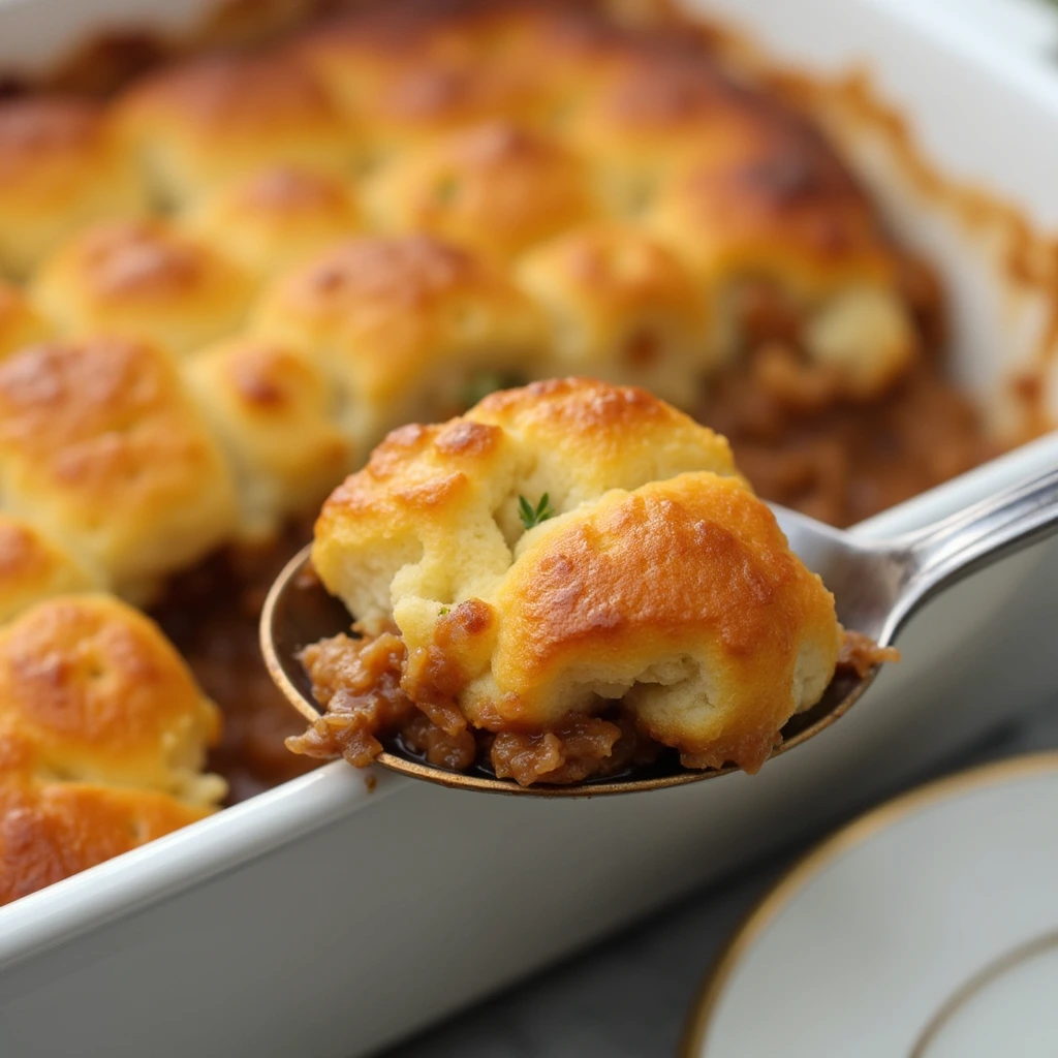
Looking at this photo, what's the depth of the baked biscuit at (579, 579)?
1) 26 cm 2) 15 cm

1

Say whether the surface at (815, 378) sits closer to the lens than the surface at (473, 692) does.
1) No 2) Yes

1

Report the depth value at the surface at (277, 237).
1) 71 cm 2) 19 cm 3) 37 cm 4) 138 cm

3

How far is the surface at (715, 152) from where the picture was taken?
1) 24 cm 2) 39 cm

2

What's the 3D distance the surface at (473, 692) to the baked biscuit at (579, 579) (centimeters)? No need to be exact.

2 cm

Checking: how far is the surface at (715, 152) from the surface at (815, 378)?
1) 7 cm 2) 5 cm

2

